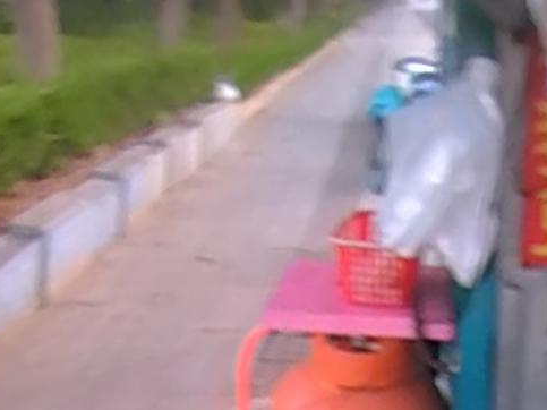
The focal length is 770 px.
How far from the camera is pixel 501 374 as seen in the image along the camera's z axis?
3.586 feet

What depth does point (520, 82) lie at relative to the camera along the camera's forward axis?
955 millimetres

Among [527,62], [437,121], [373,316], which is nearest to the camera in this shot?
[527,62]

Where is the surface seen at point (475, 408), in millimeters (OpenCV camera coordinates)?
(305, 307, 1158)

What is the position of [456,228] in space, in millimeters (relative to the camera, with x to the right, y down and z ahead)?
(260, 33, 1085)

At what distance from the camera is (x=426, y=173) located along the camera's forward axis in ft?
3.559

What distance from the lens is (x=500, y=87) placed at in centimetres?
97.8

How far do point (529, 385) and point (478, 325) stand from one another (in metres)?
0.107

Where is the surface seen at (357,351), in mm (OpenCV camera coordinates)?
(141, 247, 1297)

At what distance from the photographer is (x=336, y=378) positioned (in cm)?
127.5

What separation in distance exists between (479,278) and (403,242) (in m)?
0.123

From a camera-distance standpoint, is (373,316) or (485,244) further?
(373,316)

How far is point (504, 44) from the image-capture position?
0.951m

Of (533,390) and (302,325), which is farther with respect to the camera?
(302,325)

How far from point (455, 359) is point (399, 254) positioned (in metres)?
0.183

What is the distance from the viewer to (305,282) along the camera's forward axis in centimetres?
132.4

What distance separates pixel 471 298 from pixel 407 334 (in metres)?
0.153

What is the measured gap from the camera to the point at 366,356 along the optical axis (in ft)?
4.120

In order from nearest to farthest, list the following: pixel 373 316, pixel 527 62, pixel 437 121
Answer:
pixel 527 62, pixel 437 121, pixel 373 316

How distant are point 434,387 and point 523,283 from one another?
10.65 inches

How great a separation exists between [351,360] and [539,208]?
16.79 inches

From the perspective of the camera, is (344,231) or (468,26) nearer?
(468,26)

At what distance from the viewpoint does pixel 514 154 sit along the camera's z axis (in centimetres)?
98.7
